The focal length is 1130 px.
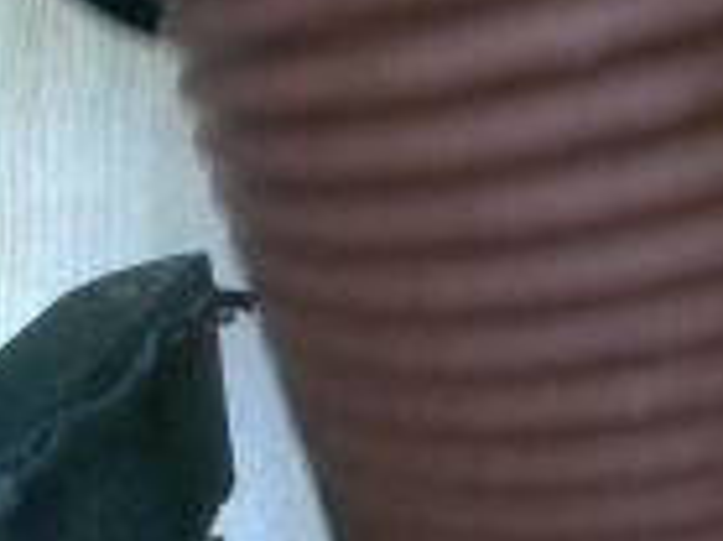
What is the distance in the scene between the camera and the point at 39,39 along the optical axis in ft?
0.73

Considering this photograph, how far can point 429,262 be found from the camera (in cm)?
5.0

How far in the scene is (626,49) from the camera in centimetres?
4.1

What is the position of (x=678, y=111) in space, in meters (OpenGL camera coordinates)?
(0.012, 0.006, -0.042)

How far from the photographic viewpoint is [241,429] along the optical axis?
0.18 m

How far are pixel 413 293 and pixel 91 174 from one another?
0.527 feet

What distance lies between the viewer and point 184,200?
0.20 meters

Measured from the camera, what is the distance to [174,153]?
20.2 cm

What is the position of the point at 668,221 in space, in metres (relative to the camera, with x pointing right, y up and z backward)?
(0.013, 0.002, -0.045)

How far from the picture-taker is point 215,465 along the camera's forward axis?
9.1 centimetres

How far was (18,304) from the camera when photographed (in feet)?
0.64

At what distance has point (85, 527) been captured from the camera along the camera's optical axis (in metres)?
0.07

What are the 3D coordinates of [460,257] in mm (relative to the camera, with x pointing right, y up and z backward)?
(4, 1, -49)
